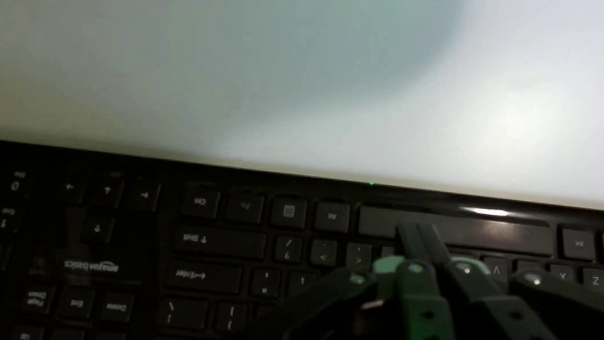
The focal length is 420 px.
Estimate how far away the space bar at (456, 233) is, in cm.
24.0
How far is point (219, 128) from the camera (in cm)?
25.2
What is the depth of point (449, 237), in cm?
23.1
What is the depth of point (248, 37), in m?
0.267
